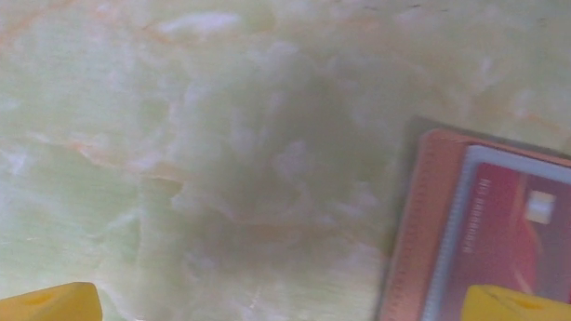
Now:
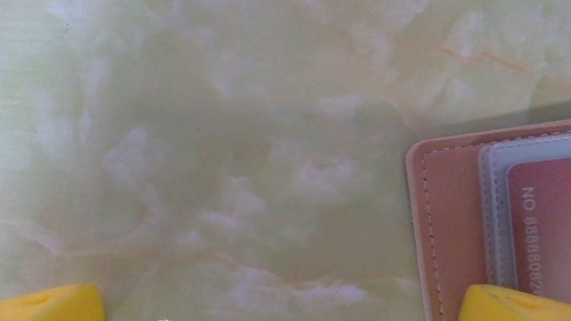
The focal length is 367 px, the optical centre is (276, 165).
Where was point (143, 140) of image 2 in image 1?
[301, 149]
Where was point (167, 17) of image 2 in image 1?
[326, 69]
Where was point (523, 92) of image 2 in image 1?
[555, 144]
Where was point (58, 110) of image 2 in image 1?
[245, 122]
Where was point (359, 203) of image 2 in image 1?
[440, 207]
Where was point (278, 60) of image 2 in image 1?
[396, 106]
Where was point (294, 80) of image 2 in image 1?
[405, 120]
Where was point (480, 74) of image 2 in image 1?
[528, 129]
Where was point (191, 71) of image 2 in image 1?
[337, 106]
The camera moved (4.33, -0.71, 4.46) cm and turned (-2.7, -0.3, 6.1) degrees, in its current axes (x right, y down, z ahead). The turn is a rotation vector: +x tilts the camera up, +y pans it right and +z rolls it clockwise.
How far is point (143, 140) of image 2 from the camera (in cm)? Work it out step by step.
Same point in image 1: (301, 149)
Lens distortion: small
Without the rotation = (301, 149) rotated by (2.7, 0.3, -6.1) degrees = (300, 129)
Parallax in x = 300 - 143 = 157 px
Pixels from centre = 300 - 276 = 24 px
Depth = (focal length · move right - pixels from centre · move ahead) / parallax = (367 · 4.33 - 24 · 4.46) / 157 = (1589.11 - 107.04) / 157 = 1482.07 / 157 = 9.4 cm
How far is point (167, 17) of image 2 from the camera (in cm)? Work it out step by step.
Same point in image 1: (326, 69)
Lens distortion: small
Without the rotation = (326, 69) rotated by (2.7, 0.3, -6.1) degrees = (317, 45)
Parallax in x = 317 - 167 = 150 px
Pixels from centre = 317 - 276 = 41 px
Depth = (focal length · move right - pixels from centre · move ahead) / parallax = (367 · 4.33 - 41 · 4.46) / 150 = (1589.11 - 182.86) / 150 = 1406.25 / 150 = 9.4 cm
